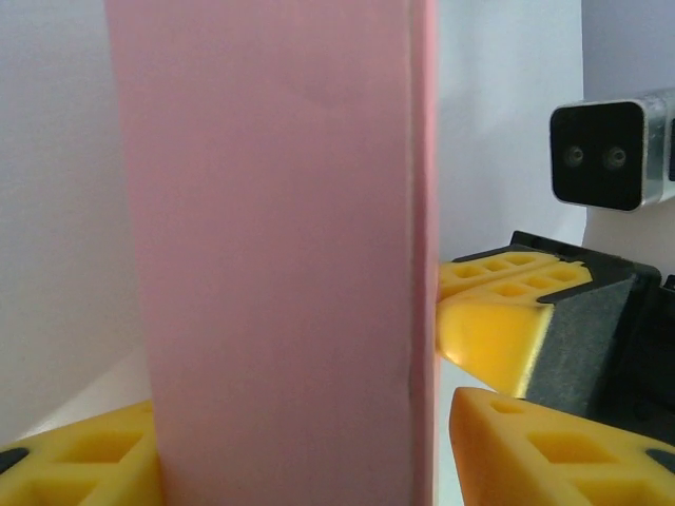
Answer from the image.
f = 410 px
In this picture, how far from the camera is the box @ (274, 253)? 2.2 in
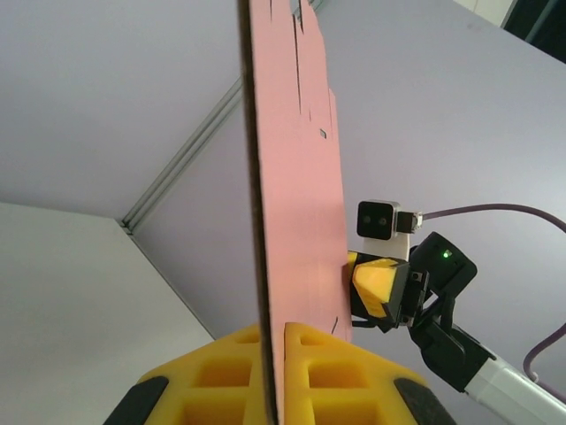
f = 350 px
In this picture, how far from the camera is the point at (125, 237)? 32.8 in
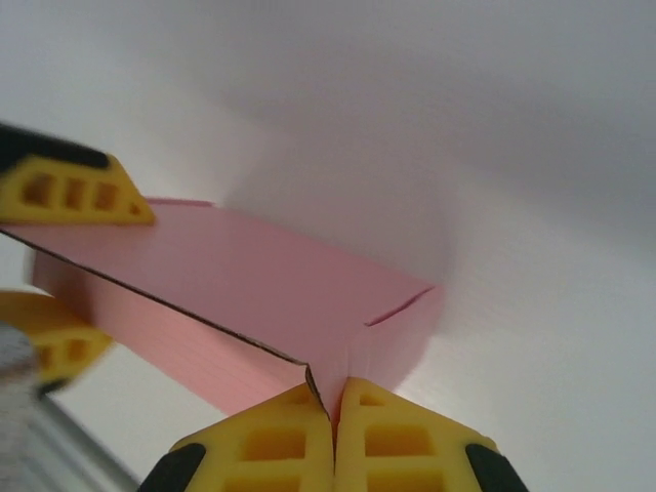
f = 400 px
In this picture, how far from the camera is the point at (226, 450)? 2.5 in
